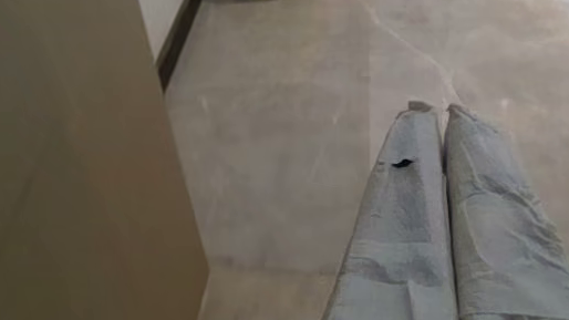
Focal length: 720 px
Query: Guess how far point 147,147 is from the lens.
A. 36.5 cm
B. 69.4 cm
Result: B
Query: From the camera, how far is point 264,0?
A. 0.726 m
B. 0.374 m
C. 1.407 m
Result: C
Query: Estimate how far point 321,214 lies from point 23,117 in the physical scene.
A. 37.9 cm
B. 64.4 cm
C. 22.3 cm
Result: B
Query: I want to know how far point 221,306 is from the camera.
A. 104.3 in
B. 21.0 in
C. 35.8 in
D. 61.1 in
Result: C
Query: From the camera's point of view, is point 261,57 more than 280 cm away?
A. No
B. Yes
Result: A
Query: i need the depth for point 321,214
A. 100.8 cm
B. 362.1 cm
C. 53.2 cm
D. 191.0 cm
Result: A
